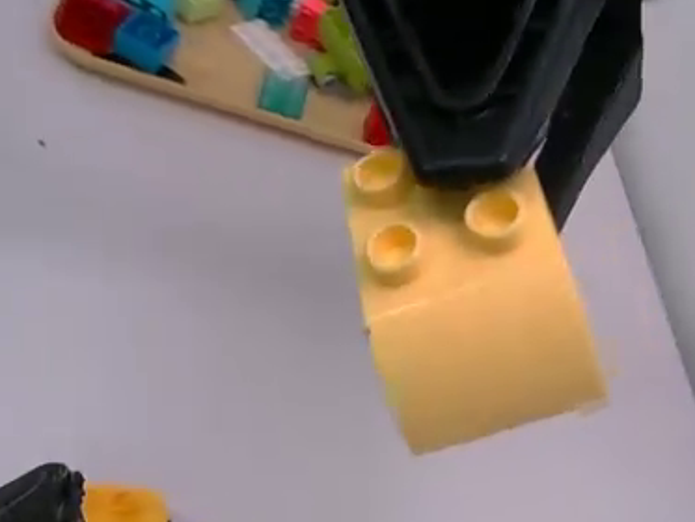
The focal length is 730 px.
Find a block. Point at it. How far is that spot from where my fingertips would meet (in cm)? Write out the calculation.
Where the fingertips would meet: pixel (437, 503), depth ≈ 9.5 cm
Block: pixel (481, 343), depth ≈ 10.5 cm
Forward = object depth − fingertip depth = 10.5 − 9.5 = 1.0 cm
Right of the fingertips ≈ 0.6 cm
Down from the fingertips ≈ -1.9 cm
Total distance = √(forward² + right² + down²) = √(1.0² + 0.6² + (-1.9)²) = 2.2 cm
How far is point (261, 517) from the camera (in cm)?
35.4
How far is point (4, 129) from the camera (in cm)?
42.3
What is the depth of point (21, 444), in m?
0.324
